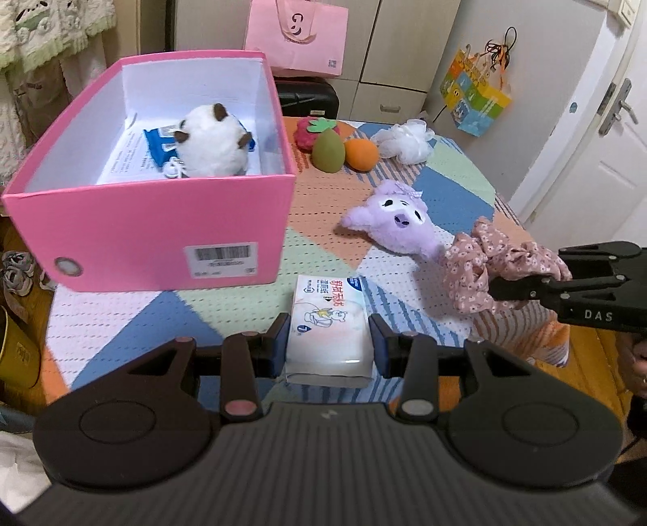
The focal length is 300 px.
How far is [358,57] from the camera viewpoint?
3.228 ft

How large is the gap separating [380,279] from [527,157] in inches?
31.25

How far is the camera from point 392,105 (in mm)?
1203

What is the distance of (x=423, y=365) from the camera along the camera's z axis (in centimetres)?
8.0

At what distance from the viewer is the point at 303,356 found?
0.133m

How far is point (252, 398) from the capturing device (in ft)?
0.208

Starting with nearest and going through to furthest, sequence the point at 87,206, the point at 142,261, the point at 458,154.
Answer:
the point at 87,206 → the point at 142,261 → the point at 458,154

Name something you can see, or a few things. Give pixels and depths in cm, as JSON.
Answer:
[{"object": "red strawberry plush", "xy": [307, 131], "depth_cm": 35.4}, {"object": "green pear-shaped sponge", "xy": [328, 151], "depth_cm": 34.1}, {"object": "pink box", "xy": [153, 227], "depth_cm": 16.2}, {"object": "white tissue pack", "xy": [329, 324], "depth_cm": 14.8}, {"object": "scrunchie", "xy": [486, 269], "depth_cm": 21.6}, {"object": "purple plush toy", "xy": [394, 221], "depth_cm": 27.7}]

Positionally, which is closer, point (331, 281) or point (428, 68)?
point (331, 281)

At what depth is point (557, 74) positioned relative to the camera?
0.559 m

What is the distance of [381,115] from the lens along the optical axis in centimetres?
123.0

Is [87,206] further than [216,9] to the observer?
No

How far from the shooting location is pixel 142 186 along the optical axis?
5.43 inches

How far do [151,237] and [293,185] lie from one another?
0.096 m

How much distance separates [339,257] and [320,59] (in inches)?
32.07

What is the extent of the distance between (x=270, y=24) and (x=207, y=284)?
0.885 meters

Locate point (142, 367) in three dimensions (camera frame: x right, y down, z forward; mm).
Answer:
(-55, 35, 73)

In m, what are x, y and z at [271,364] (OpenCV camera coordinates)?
(-0.020, 0.042, 0.103)
